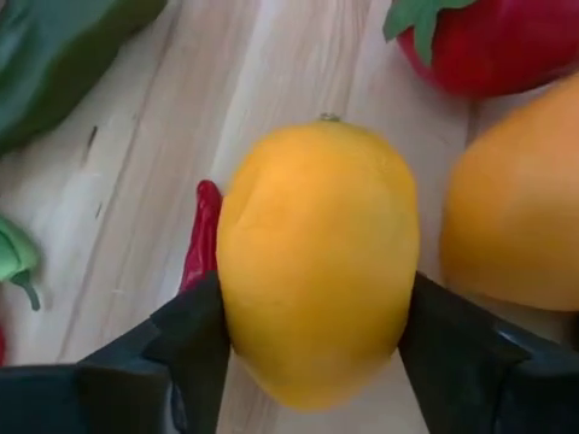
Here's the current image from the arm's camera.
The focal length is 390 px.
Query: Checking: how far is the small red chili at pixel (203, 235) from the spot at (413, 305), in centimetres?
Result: 7.2
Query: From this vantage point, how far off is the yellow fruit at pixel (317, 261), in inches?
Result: 3.3
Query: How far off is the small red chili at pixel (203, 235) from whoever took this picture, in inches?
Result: 5.2
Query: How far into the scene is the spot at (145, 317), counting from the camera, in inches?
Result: 5.2
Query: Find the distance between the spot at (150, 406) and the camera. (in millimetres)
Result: 53
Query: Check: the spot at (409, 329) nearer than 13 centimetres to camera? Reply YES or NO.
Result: YES
